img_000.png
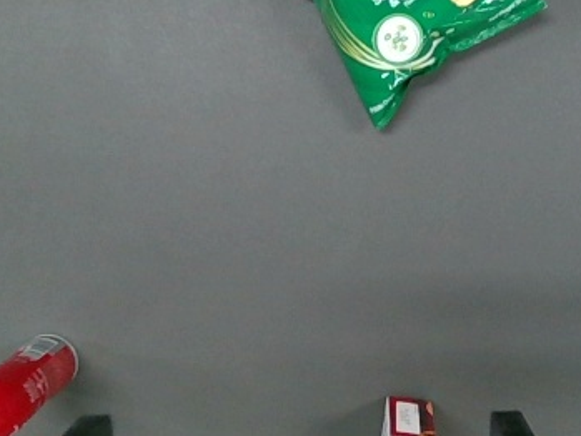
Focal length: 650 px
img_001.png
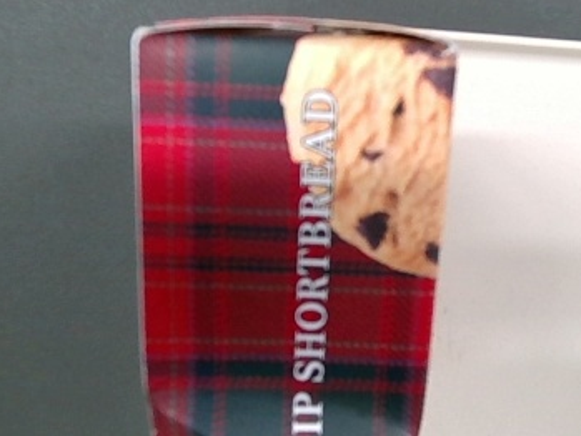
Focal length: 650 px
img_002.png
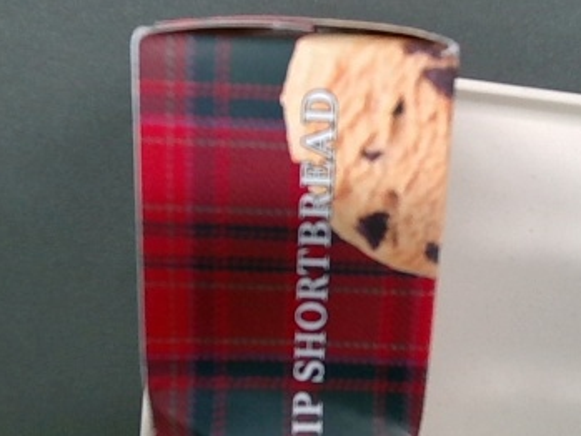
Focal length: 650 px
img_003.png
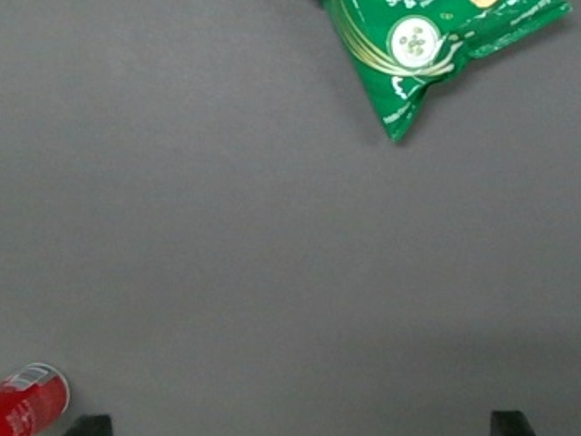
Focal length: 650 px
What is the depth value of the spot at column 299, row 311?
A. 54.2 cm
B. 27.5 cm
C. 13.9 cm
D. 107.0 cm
A
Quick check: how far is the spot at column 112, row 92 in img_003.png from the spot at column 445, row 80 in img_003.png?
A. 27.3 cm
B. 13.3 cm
A
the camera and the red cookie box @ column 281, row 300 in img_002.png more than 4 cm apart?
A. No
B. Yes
B
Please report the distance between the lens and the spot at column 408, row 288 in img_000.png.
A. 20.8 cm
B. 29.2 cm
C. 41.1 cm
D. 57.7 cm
D
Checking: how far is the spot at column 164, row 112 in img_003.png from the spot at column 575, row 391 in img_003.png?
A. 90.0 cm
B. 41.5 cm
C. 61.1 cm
B
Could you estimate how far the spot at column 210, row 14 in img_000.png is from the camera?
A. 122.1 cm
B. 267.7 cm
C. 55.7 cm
C
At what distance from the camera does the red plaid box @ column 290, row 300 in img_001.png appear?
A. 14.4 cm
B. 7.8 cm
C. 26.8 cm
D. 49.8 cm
B
